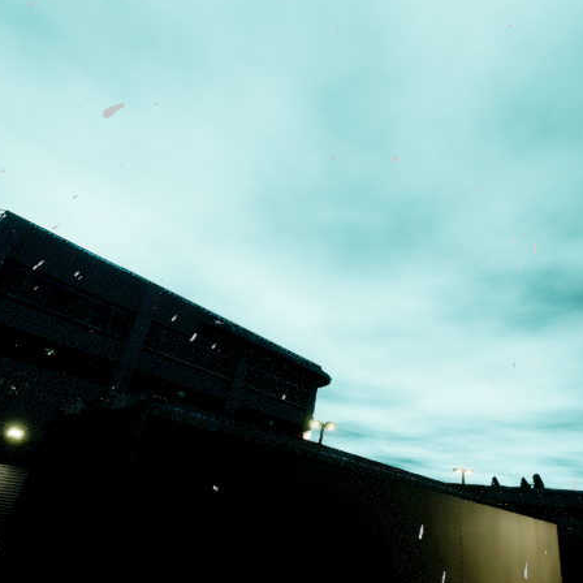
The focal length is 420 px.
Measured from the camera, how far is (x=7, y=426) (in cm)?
2156

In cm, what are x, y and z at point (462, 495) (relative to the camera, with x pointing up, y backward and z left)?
(-462, -883, -389)

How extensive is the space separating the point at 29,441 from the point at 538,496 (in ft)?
223

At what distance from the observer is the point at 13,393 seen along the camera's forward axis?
869 inches

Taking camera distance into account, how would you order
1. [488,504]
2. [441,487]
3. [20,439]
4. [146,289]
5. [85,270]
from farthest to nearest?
[146,289] → [85,270] → [20,439] → [488,504] → [441,487]

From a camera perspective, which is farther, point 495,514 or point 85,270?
point 85,270

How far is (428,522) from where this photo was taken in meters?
7.67

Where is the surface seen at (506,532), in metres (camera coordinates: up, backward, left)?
(-6.36, -10.07, -5.67)

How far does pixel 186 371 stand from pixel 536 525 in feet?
73.2

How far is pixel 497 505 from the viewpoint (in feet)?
32.8

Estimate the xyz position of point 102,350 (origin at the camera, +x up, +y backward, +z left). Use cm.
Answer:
(-355, -2538, 1069)

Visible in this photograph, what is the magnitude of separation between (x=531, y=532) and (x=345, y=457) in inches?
355

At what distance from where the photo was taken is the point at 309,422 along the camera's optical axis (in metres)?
35.1

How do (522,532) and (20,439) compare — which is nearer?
(522,532)

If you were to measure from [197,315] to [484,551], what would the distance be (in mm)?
24323

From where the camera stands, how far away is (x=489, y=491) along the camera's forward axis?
64643 millimetres

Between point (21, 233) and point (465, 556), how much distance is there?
25324 millimetres

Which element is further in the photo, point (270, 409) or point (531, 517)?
point (270, 409)

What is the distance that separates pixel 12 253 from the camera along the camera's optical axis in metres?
23.6

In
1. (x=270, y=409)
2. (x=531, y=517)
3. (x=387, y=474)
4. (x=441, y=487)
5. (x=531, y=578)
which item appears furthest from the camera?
(x=270, y=409)

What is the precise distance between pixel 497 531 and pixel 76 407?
997cm

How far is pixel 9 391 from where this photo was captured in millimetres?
21983

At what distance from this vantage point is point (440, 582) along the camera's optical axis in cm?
750
